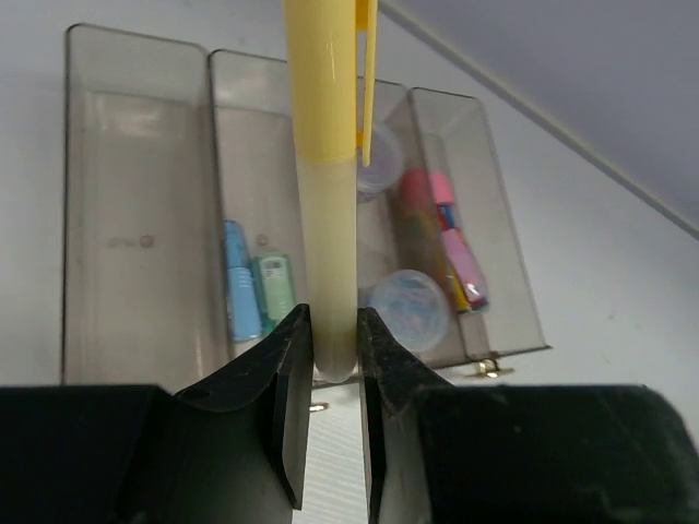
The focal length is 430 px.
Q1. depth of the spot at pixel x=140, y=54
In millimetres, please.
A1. approximately 271 millimetres

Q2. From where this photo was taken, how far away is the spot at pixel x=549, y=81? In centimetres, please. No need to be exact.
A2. approximately 51 centimetres

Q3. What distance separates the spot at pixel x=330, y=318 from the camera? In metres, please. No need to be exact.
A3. approximately 0.13 metres

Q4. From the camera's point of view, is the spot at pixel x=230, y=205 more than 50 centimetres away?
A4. no

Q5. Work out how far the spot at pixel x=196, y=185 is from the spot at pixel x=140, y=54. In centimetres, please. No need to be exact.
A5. approximately 9 centimetres

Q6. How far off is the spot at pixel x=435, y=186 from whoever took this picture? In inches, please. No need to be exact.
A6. approximately 14 inches

